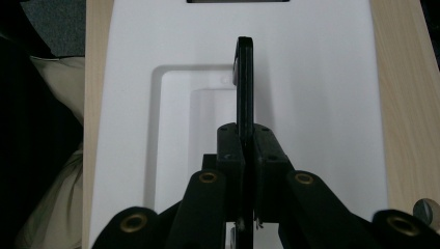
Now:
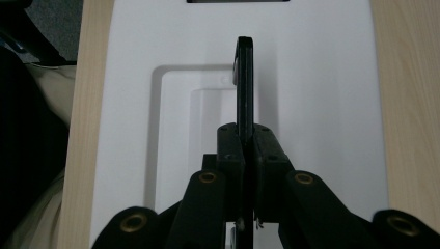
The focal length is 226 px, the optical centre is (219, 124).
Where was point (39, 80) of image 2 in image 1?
[43, 71]
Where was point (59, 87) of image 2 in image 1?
[64, 76]
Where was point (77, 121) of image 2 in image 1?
[91, 101]
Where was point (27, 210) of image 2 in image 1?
[41, 193]
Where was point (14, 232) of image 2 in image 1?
[30, 216]
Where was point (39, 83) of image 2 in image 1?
[44, 74]
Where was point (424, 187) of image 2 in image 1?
[392, 133]
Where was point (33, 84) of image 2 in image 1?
[38, 74]
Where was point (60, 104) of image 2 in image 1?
[66, 92]
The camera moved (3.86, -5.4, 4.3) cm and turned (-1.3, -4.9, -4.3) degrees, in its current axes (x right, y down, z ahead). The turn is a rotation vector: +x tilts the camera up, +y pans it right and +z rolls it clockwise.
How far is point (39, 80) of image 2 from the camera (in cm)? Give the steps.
Match in image 1: (43, 71)
Lens distortion: small
With the camera's turn undone = (43, 71) rotated by (1.3, 4.9, 4.3) degrees = (76, 57)
Shift in x = 76 - 39 = 37 px
Pixels from centre = 76 - 219 = -143 px
Depth = (focal length × move right - pixels from centre × move ahead) / shift = (226 × 3.86 - (-143) × 4.3) / 37 = (872.36 - (-614.9)) / 37 = 1487.26 / 37 = 40.2 cm
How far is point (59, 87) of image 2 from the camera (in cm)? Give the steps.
Match in image 1: (64, 76)
Lens distortion: small
With the camera's turn undone = (64, 76) rotated by (1.3, 4.9, 4.3) degrees = (94, 63)
Shift in x = 94 - 59 = 35 px
Pixels from centre = 94 - 219 = -125 px
Depth = (focal length × move right - pixels from centre × move ahead) / shift = (226 × 3.86 - (-125) × 4.3) / 35 = (872.36 - (-537.5)) / 35 = 1409.86 / 35 = 40.3 cm
